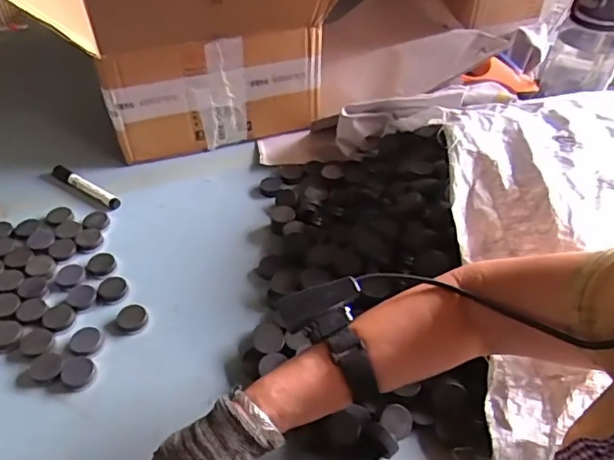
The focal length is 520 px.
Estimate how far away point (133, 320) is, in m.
0.59
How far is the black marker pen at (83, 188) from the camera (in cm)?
76.3
